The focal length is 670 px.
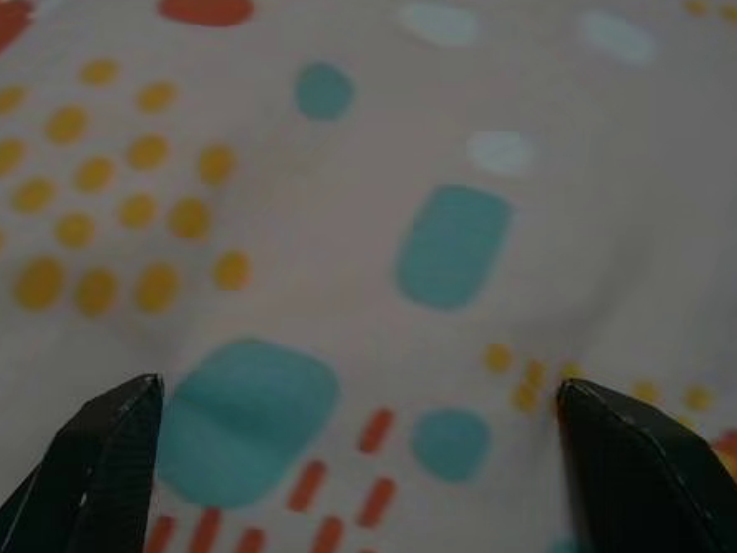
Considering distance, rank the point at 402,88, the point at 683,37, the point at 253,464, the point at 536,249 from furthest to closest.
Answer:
the point at 683,37, the point at 402,88, the point at 536,249, the point at 253,464

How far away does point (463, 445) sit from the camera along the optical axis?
0.337 ft

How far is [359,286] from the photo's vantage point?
0.357 feet

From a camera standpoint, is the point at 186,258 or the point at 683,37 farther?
the point at 683,37

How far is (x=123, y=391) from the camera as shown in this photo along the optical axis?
0.304 ft

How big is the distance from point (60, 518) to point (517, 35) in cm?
13.9

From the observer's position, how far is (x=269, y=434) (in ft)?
0.322

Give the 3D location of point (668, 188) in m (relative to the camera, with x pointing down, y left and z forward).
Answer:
(-0.017, -0.057, 0.135)

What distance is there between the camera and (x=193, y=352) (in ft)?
0.331

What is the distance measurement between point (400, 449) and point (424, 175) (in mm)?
51

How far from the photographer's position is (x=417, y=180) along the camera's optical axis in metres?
0.124

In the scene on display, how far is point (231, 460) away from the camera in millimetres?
97

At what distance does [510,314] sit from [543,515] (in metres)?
0.031

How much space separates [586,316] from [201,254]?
0.064 metres

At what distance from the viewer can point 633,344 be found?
115 millimetres

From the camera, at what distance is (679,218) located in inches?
5.17

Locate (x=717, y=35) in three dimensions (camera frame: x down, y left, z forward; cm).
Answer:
(-6.0, -8.7, 18.0)

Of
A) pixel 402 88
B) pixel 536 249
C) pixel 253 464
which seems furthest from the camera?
pixel 402 88

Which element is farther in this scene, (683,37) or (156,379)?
(683,37)

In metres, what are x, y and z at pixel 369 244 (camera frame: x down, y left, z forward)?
(-0.005, 0.000, 0.114)

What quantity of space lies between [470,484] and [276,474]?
0.029 meters

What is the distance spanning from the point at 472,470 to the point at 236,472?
0.035 metres

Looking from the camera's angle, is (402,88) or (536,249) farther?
(402,88)
